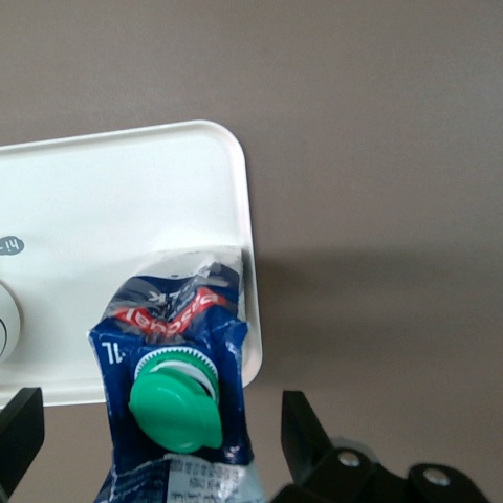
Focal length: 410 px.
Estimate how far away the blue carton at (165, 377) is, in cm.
15.0
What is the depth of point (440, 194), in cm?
31.0
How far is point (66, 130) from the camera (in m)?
0.324
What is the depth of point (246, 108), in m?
0.311
